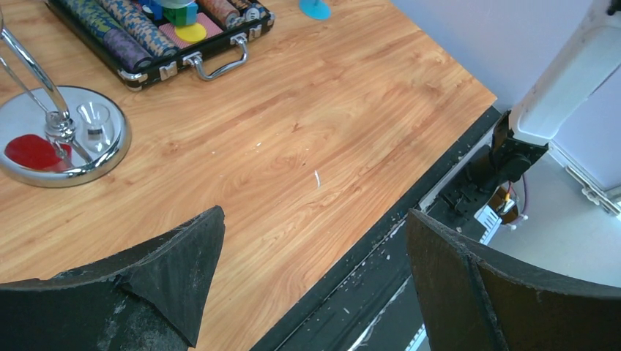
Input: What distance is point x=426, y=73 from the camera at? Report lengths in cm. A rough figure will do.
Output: It's about 73 centimeters away.
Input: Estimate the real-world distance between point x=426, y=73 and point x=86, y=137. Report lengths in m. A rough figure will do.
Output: 0.67 meters
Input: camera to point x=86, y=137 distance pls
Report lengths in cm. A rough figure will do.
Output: Looks like 39 centimeters.
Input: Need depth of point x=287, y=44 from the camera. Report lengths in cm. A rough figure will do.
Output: Around 62 centimeters.
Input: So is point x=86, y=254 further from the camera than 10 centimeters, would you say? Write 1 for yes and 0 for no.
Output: 1
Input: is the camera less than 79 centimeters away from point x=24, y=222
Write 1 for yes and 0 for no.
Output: 1
